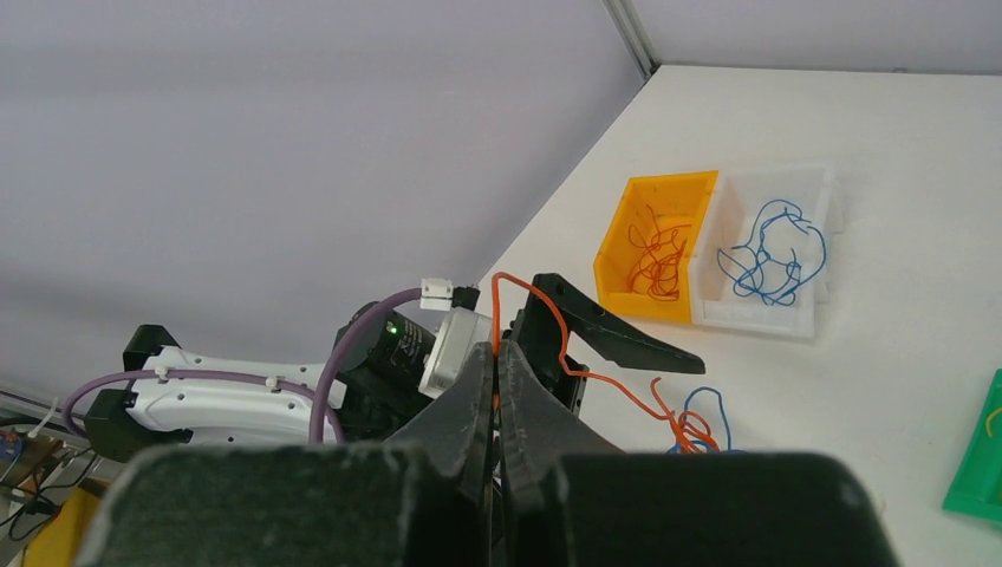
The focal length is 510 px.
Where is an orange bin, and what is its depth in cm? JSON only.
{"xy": [645, 253], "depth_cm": 68.1}
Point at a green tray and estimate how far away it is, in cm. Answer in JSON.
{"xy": [975, 489], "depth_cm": 35.0}
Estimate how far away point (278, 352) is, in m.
0.823
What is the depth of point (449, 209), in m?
0.870
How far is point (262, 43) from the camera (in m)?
0.637
